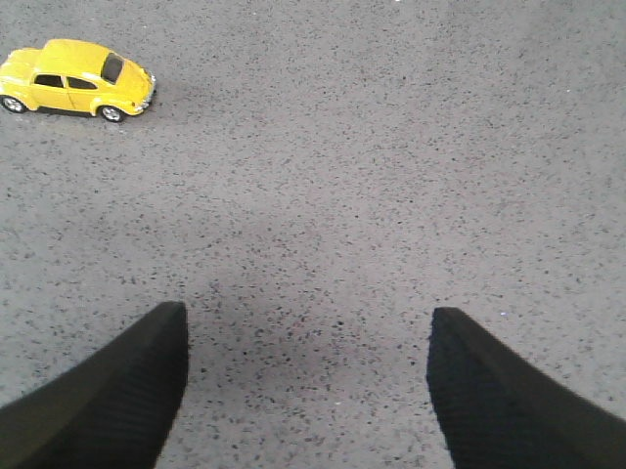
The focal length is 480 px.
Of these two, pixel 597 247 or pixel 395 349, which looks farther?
pixel 597 247

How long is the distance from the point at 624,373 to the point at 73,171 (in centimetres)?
35.8

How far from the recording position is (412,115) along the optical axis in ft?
1.206

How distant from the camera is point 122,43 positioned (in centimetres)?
38.8

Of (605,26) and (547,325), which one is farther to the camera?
(605,26)

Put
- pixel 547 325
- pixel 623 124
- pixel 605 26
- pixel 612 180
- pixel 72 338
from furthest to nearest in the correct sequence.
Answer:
pixel 605 26
pixel 623 124
pixel 612 180
pixel 547 325
pixel 72 338

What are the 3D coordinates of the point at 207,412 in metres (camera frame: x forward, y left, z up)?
(0.248, 0.052, -0.097)

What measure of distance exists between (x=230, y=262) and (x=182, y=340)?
18.3cm

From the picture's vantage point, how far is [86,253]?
0.952 ft

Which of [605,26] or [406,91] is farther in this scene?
[605,26]

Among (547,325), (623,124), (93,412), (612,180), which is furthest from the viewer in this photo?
(623,124)

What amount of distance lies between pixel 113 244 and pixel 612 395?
11.77 inches

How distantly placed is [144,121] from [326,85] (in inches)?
5.50

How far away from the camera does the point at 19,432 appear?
6.2 centimetres

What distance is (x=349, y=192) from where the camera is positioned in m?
0.327

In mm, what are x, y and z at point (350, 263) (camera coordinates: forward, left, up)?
(299, -25, -25)

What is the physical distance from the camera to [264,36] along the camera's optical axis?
40.3 cm

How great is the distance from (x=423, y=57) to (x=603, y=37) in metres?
0.174

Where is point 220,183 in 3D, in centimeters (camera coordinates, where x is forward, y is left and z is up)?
(32.4, 6.0, 2.7)

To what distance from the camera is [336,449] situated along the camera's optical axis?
24.3cm

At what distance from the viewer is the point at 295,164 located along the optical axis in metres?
0.336

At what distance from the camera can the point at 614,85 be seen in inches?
15.82

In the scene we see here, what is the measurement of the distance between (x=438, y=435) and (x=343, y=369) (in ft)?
0.189
